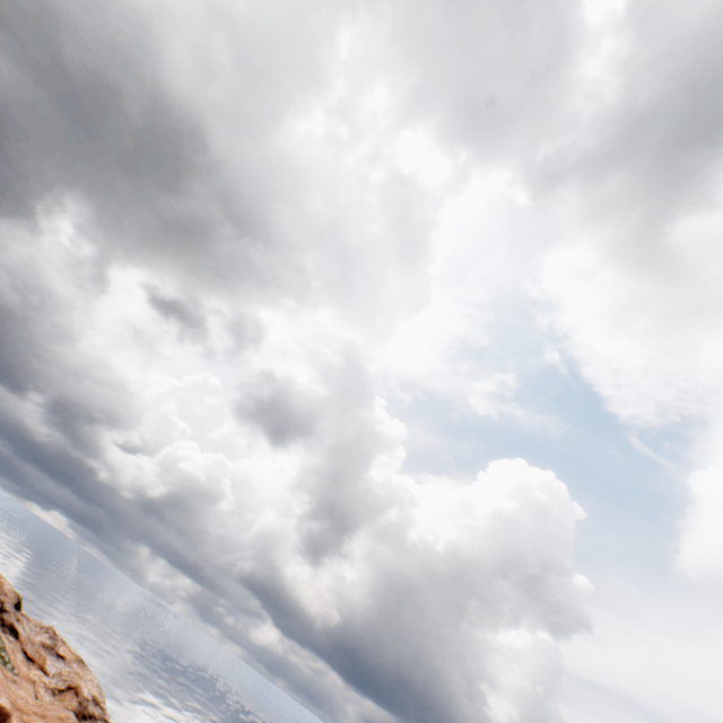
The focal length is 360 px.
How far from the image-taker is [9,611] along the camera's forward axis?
3722cm

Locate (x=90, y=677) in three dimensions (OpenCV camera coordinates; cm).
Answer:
(-3197, 3731, 4272)

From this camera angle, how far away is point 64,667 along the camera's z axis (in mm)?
40156

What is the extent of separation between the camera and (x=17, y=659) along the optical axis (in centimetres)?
3531

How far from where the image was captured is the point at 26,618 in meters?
39.3

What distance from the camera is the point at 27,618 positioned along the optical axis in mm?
39500

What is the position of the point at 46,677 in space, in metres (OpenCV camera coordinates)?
(-32.20, 32.32, 37.00)

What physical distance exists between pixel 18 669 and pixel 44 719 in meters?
7.75

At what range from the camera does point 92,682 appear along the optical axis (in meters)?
41.9

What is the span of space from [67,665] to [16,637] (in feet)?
23.8

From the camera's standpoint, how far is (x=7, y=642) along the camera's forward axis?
35.5 m

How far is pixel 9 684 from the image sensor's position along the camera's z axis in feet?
104

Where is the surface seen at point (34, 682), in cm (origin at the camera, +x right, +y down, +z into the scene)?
(-3147, 3092, 3478)

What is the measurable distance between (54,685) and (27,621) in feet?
23.5

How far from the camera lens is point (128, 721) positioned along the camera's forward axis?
245ft
